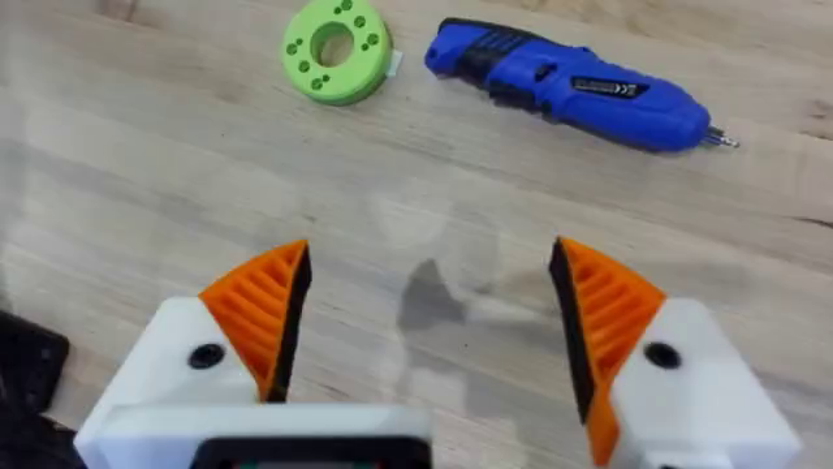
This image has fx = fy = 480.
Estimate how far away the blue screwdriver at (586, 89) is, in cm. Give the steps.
True size: about 22.2 cm
Edge pixels: (434, 41), (723, 133)
Size in pixels = sqrt((723 - 434)^2 + (133 - 41)^2) = 303 px
Distance = focal length * true size / size in pixels = 480 * 22.2 / 303 = 35.2 cm
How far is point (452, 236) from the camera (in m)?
0.378
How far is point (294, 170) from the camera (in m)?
0.403
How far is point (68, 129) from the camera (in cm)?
44.2
